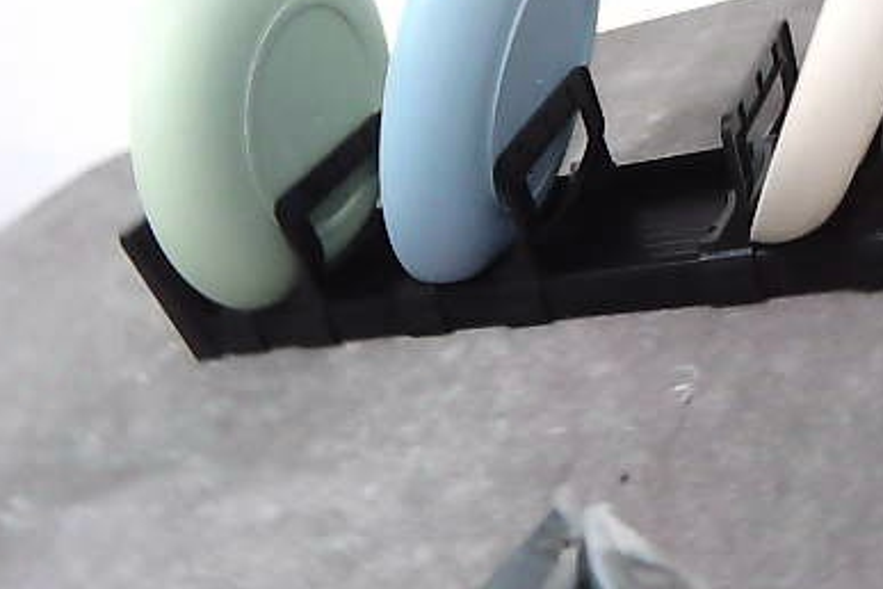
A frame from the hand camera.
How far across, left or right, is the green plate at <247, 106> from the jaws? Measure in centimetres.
14.4 centimetres to the left.
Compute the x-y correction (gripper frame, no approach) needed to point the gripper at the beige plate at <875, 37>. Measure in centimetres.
8.8 centimetres to the right, then 4.3 centimetres up.
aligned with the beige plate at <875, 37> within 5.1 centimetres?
No.
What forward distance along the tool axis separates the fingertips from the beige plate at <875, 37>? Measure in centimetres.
20.6 centimetres.
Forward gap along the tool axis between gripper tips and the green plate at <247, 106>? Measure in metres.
0.336 metres.
